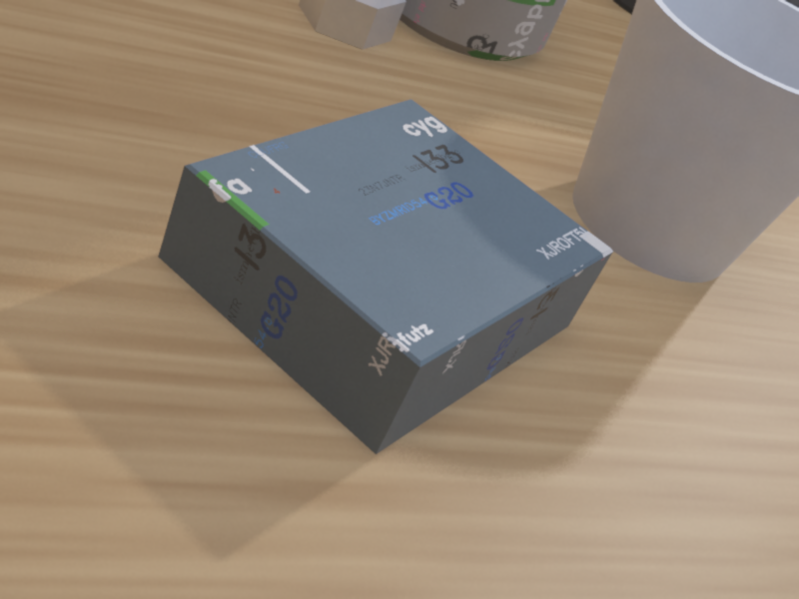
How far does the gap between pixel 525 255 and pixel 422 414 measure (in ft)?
0.169

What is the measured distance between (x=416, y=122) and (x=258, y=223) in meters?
0.080

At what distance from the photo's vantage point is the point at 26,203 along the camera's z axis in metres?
0.277

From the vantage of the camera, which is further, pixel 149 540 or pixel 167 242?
pixel 167 242

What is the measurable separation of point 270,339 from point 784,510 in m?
0.141

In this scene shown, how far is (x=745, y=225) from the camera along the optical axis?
34.6 centimetres

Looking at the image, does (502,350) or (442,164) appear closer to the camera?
(502,350)

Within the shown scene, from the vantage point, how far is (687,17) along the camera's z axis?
372 mm

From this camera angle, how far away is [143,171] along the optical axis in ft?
0.999

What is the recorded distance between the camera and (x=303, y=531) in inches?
9.04

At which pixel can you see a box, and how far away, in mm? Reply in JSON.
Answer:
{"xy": [380, 263], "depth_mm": 258}

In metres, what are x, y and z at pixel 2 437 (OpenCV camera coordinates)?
(-0.078, 0.027, 0.221)

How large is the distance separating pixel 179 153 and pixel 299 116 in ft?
0.173

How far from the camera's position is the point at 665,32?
0.321 metres

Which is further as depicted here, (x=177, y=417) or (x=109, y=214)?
(x=109, y=214)

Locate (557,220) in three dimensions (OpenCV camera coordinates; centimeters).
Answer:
(4.3, -2.2, 30.3)

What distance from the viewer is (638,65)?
0.334 metres

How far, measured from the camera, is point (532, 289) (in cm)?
27.3
